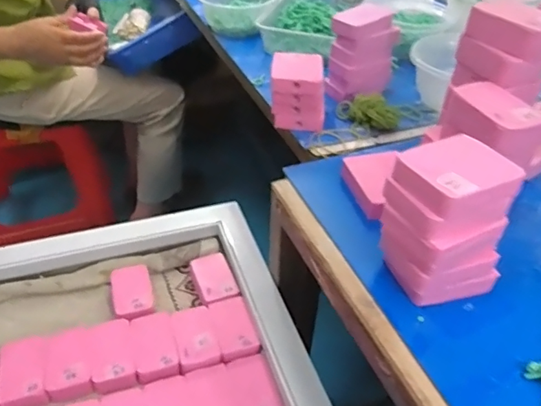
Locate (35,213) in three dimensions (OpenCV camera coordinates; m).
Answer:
(-0.678, 0.027, 1.393)

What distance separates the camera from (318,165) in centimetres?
54.8

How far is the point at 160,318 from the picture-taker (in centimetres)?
58.8

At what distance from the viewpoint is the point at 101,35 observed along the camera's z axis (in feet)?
2.707

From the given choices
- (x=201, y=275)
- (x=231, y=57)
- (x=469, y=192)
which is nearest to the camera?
(x=469, y=192)

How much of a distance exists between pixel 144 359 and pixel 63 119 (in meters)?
0.727

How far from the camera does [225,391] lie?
535mm

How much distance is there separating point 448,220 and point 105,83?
95.0cm

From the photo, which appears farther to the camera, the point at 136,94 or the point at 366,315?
the point at 136,94

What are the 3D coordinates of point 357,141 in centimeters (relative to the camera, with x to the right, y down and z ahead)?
(10.1, -7.4, 59.2)

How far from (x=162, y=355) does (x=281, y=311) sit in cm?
14.2

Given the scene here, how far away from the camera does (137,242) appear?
669mm

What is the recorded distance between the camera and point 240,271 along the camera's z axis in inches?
25.43

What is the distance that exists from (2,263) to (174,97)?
2.149 feet

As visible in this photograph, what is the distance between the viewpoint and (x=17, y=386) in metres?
0.512

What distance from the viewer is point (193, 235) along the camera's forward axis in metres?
0.688

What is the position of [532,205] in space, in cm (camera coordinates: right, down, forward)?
(25.5, 0.1, 50.5)

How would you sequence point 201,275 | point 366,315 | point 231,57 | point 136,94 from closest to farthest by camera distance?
point 366,315 < point 201,275 < point 231,57 < point 136,94

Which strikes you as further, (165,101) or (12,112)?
(165,101)

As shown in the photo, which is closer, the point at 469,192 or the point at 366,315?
the point at 469,192

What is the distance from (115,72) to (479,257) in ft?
3.142

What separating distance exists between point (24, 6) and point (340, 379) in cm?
99.9

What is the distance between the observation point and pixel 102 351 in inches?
21.65
